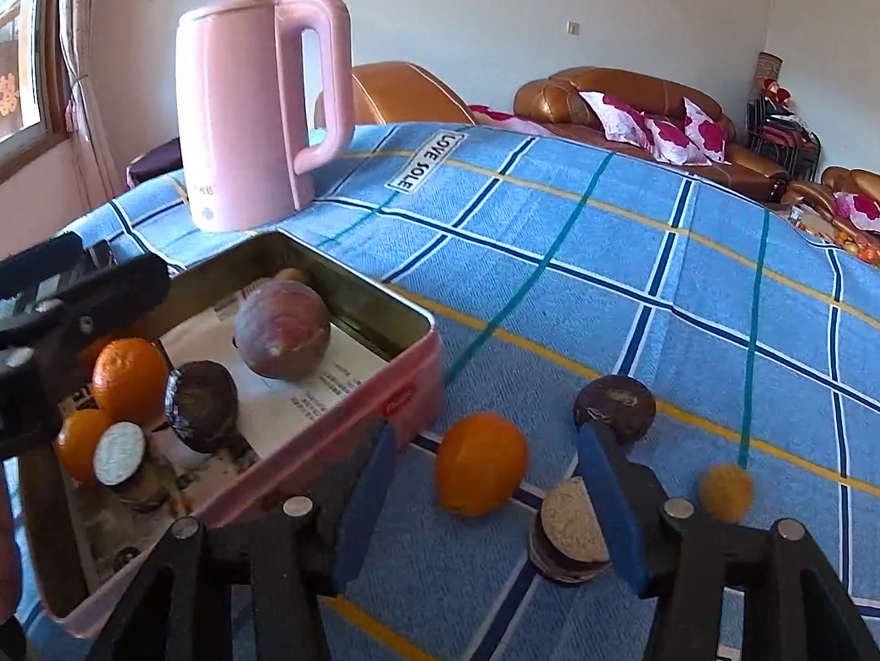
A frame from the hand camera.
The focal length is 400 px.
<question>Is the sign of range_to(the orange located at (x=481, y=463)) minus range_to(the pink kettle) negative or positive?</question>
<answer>negative</answer>
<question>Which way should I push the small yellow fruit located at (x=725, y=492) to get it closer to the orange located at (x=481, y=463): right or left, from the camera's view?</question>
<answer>left</answer>
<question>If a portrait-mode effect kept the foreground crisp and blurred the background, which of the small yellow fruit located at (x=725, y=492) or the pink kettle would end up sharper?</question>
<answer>the small yellow fruit</answer>
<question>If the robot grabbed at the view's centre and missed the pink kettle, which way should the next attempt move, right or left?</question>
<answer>left</answer>
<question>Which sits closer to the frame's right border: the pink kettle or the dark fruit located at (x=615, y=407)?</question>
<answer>the dark fruit</answer>
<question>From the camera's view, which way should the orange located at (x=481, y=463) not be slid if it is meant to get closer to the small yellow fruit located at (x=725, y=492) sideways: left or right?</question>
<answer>left</answer>
